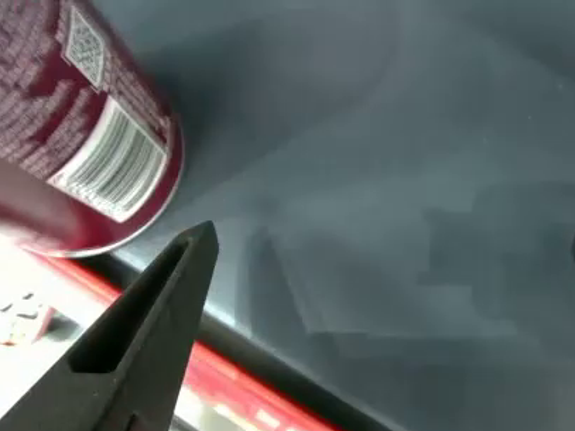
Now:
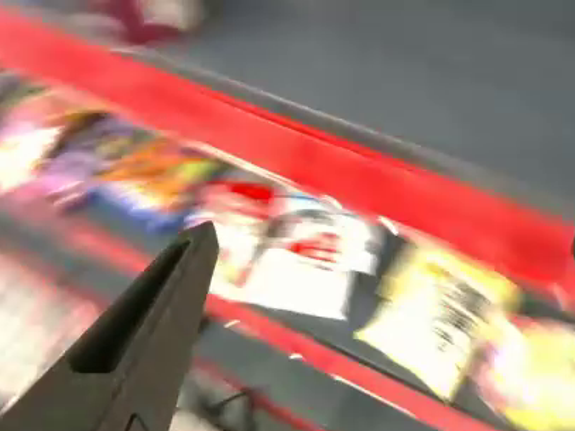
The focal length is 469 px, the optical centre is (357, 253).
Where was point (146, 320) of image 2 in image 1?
on the gripper
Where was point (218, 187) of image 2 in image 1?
hidden
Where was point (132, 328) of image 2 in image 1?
on the gripper
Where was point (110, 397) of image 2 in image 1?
on the gripper
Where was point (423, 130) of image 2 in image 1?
out of view
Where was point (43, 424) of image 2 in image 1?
on the gripper
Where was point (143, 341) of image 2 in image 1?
on the gripper
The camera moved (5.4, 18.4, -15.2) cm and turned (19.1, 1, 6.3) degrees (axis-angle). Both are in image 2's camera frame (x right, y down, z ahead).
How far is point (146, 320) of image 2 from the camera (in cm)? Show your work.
Same point in image 1: it moves with the camera, so can't triangulate
Depth by eye ≈ 9.1 cm
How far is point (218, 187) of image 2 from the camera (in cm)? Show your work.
Same point in image 1: hidden, so can't triangulate
Depth by eye ≈ 70.7 cm
